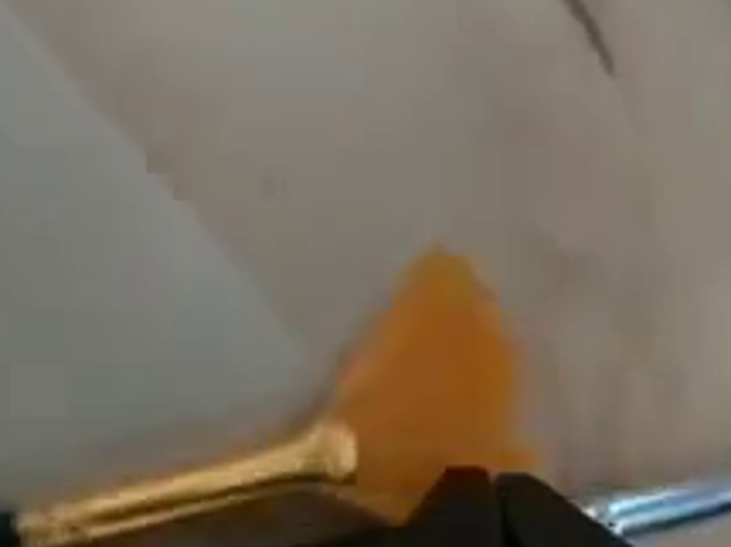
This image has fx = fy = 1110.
the spot at (x=144, y=130) distance to camera	105 millimetres
the spot at (x=593, y=35) distance to camera	119 millimetres
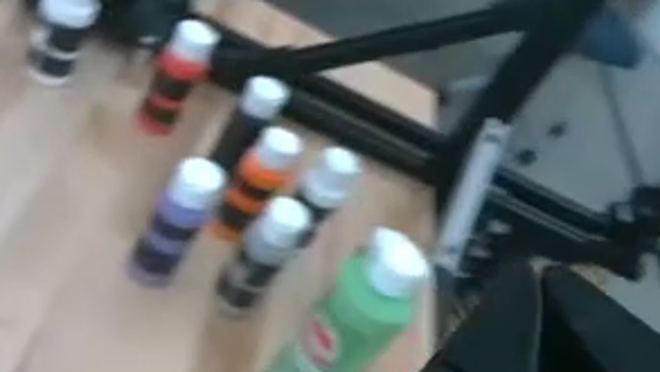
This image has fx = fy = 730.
the spot at (x=52, y=46) distance to camera	597 millimetres
the spot at (x=55, y=231) distance to camera	534 millimetres
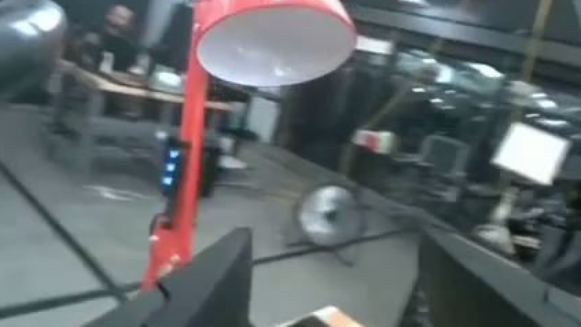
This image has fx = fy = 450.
the spot at (x=135, y=309) distance to camera	65 millimetres
the spot at (x=500, y=298) distance to camera	71 millimetres
